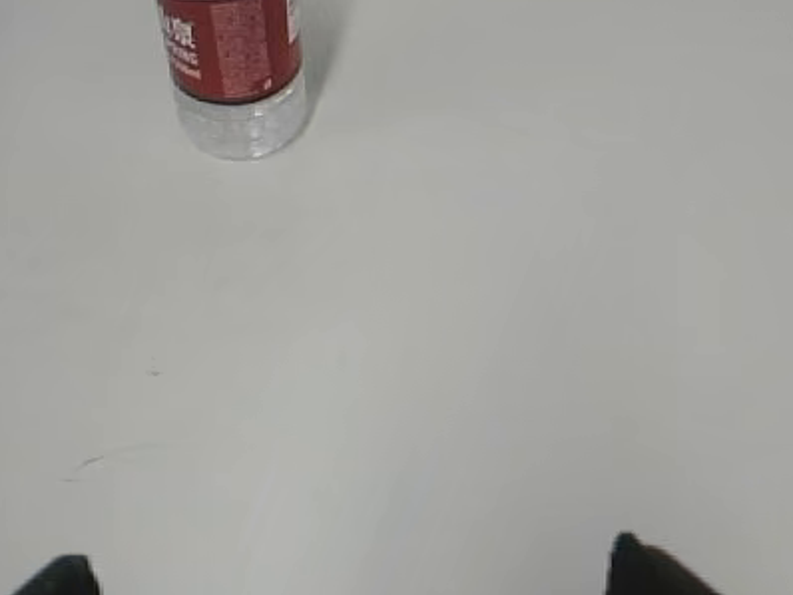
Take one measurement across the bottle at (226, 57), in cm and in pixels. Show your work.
True span ≈ 5.7 cm
Opposite edges: (170, 64), (299, 50)
Apparent span = √((299 − 170)² + (64 − 50)²) = 130 px
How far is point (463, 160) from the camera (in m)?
0.475
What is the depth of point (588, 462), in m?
0.379
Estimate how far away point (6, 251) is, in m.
0.444
